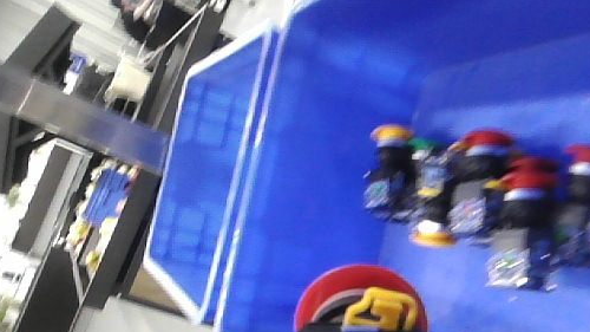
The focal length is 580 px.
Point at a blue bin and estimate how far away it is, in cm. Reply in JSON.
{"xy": [224, 86], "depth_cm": 93.1}
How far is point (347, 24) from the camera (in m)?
0.524
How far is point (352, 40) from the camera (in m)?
0.553
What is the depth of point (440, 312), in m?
0.522
